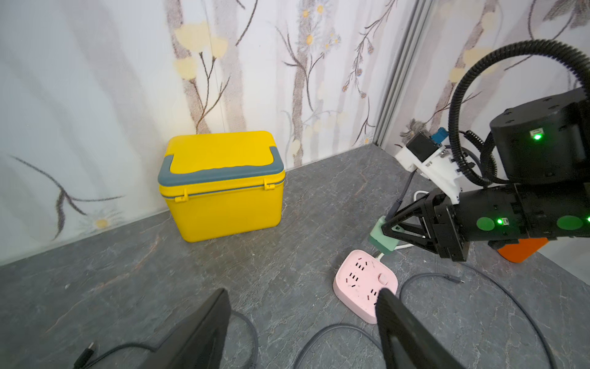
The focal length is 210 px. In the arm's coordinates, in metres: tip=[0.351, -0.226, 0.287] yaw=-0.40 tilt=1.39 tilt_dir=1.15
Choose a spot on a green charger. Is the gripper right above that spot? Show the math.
Green charger: at (383, 239)
Where the gripper would land: below the image
Error right in the image ≈ 0.150 m
Error up in the image ≈ 0.160 m
Image right, in the arm's axes = (cos(yaw), sin(yaw)) = (cos(-0.40), sin(-0.40)) = (0.921, -0.389)
Image up, in the arm's axes = (-sin(yaw), cos(yaw)) = (0.389, 0.921)
Move = error right × image right + error up × image up = 0.150 × (0.921, -0.389) + 0.160 × (0.389, 0.921) = (0.200, 0.089) m
Target = tip + move = (0.351, -0.226) + (0.200, 0.089) = (0.551, -0.137) m
Length of the move = √(0.200² + 0.089²) = 0.219 m
Lined up (within 0.02 m)? 0.219 ≥ 0.02, so no
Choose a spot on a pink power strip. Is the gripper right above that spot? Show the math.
Pink power strip: at (361, 281)
Where the gripper would land: below the image
Error right in the image ≈ 0.138 m
Error up in the image ≈ 0.144 m
Image right, in the arm's axes = (cos(yaw), sin(yaw)) = (cos(-0.40), sin(-0.40)) = (0.921, -0.389)
Image up, in the arm's axes = (-sin(yaw), cos(yaw)) = (0.389, 0.921)
Move = error right × image right + error up × image up = 0.138 × (0.921, -0.389) + 0.144 × (0.389, 0.921) = (0.183, 0.079) m
Target = tip + move = (0.351, -0.226) + (0.183, 0.079) = (0.534, -0.147) m
Length of the move = √(0.183² + 0.079²) = 0.199 m
Lined up (within 0.02 m)? 0.199 ≥ 0.02, so no
